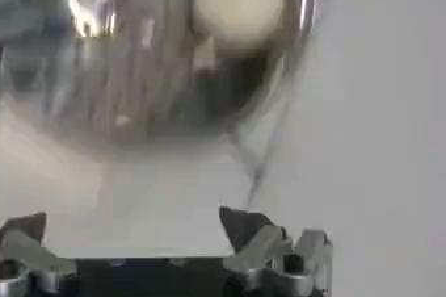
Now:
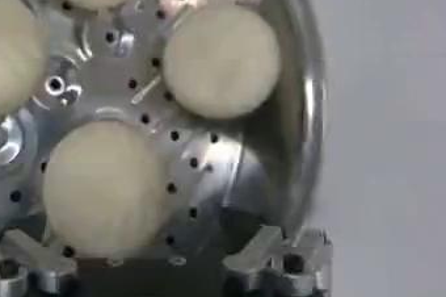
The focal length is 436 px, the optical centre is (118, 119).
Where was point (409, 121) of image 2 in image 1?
[365, 119]
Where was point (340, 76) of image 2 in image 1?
[326, 75]
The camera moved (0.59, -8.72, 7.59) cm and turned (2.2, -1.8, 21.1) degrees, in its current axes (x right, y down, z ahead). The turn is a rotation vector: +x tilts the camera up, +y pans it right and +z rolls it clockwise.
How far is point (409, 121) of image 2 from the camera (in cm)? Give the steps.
Match in image 1: (365, 119)
Lens distortion: too large to triangulate
Depth ≈ 40.3 cm
